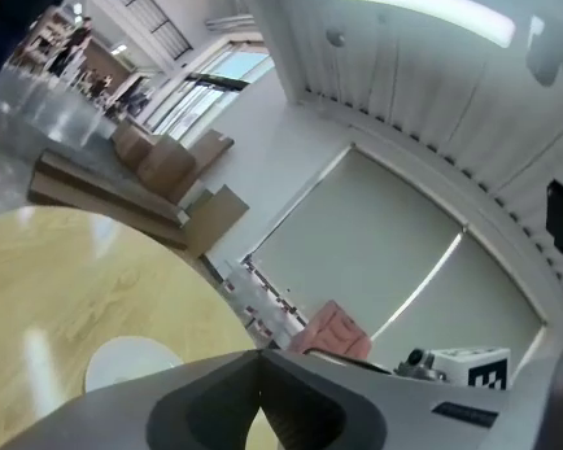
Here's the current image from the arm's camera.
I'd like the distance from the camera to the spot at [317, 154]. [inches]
I'd say 97.7 in.
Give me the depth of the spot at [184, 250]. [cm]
233.7 cm, roughly.
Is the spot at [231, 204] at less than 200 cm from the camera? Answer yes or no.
no
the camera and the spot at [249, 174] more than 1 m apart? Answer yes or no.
yes
